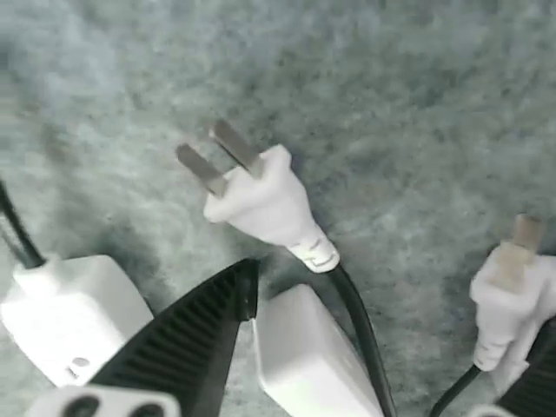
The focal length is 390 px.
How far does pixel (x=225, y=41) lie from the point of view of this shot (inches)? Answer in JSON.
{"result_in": 3.5}
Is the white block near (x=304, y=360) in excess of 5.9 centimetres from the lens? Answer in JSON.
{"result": true}
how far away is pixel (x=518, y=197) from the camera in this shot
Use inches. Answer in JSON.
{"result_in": 4.2}
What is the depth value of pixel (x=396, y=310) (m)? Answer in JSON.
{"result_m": 0.131}
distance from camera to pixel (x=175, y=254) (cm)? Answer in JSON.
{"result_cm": 12.1}
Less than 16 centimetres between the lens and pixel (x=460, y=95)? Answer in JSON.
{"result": true}
